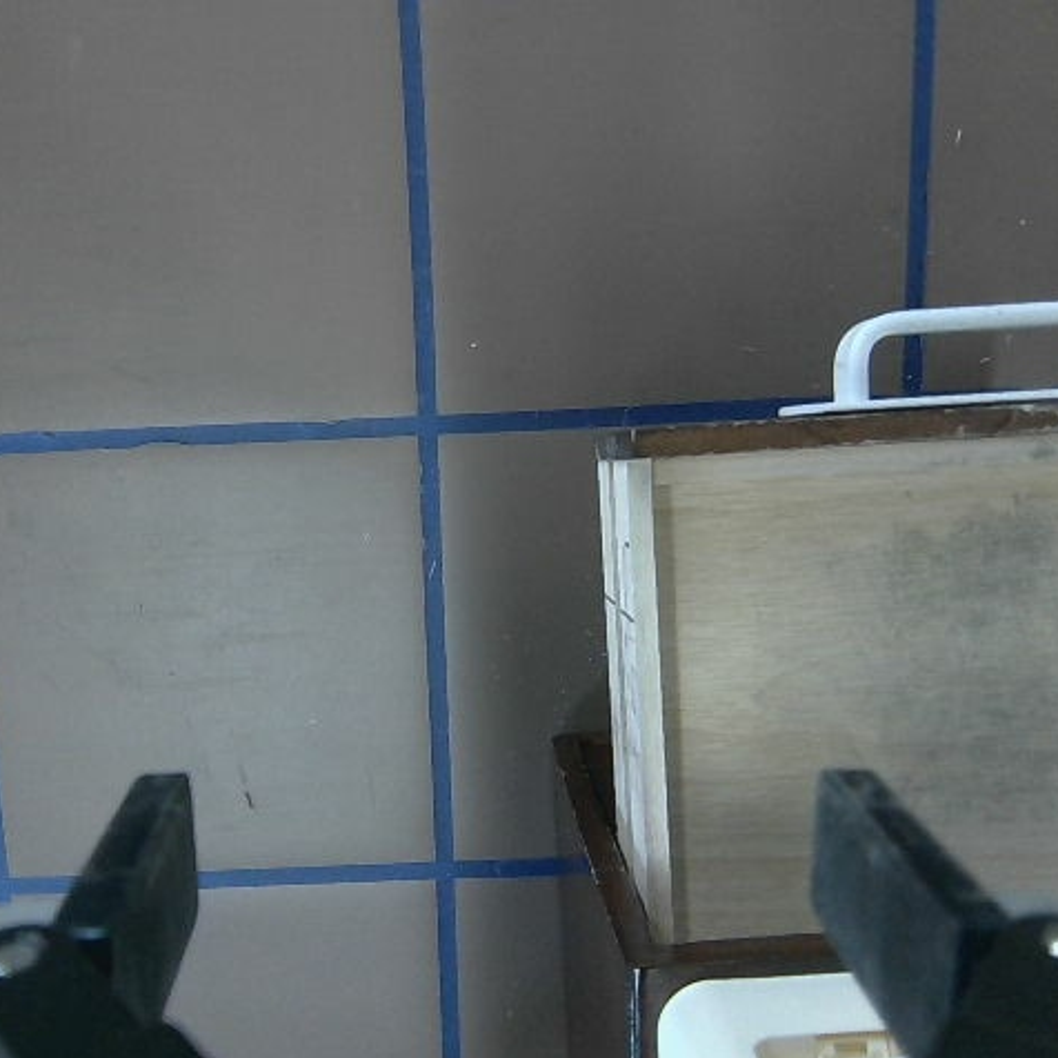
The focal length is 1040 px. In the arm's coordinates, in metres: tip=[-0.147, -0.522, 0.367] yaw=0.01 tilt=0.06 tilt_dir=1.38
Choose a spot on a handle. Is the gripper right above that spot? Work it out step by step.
Handle: at (1056, 312)
Going straight down, the gripper lands at: (460, 498)
Error right in the picture ≈ 0.204 m
Error up in the picture ≈ 0.081 m
Picture right, in the arm's axes = (cos(yaw), sin(yaw)) = (cos(0.01), sin(0.01)) = (1.000, 0.010)
Picture up, in the arm's axes = (-sin(yaw), cos(yaw)) = (-0.010, 1.000)
Move = error right · picture right + error up · picture up = 0.204 · (1.000, 0.010) + 0.081 · (-0.010, 1.000) = (0.203, 0.083) m
Target = tip + move = (-0.147, -0.522) + (0.203, 0.083) = (0.056, -0.439) m
Distance to move = √(0.203² + 0.083²) = 0.219 m
Lined up (within 0.02 m)? 0.219 ≥ 0.02, so no
